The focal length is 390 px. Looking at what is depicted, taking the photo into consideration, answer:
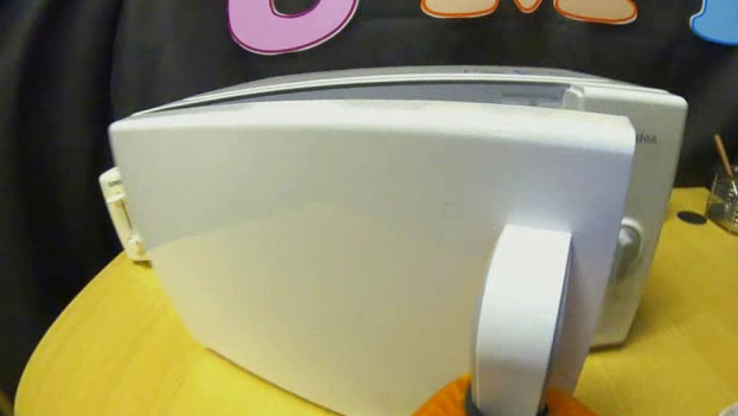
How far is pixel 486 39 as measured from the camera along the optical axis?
0.502 meters

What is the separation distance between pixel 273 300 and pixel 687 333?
0.349 m

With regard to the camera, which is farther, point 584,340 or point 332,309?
point 332,309

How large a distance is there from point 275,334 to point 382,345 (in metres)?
0.078

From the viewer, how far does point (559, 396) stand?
10.2cm

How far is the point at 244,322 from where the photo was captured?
0.221 metres

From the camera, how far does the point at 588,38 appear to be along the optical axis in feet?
1.510

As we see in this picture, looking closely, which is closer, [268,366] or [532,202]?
[532,202]

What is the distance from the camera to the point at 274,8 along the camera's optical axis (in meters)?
0.557

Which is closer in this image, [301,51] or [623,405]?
[623,405]

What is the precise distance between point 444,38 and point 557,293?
0.539 m

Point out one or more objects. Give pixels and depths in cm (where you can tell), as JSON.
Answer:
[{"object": "microwave oven", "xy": [408, 199], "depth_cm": 11.8}, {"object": "yellow bench", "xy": [135, 401]}]

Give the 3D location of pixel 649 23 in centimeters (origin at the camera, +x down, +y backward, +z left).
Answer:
(-35.8, -41.8, -41.5)

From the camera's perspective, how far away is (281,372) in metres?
0.239

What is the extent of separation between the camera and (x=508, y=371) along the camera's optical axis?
88mm

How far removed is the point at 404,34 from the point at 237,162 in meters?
0.478

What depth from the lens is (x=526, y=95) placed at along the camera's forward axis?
7.35 inches

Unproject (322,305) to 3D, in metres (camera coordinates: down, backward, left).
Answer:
(0.048, -0.166, 0.023)
